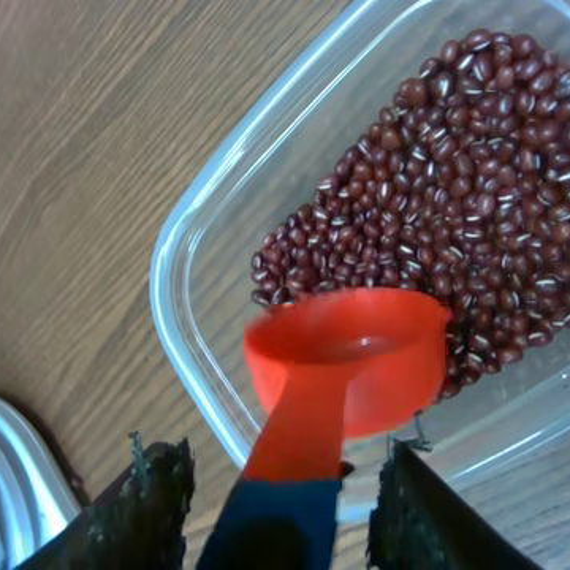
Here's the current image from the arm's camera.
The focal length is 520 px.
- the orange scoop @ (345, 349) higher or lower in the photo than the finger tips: higher
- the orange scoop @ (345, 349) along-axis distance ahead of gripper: 6.5 centimetres
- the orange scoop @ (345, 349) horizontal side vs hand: right
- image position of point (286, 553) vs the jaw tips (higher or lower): lower
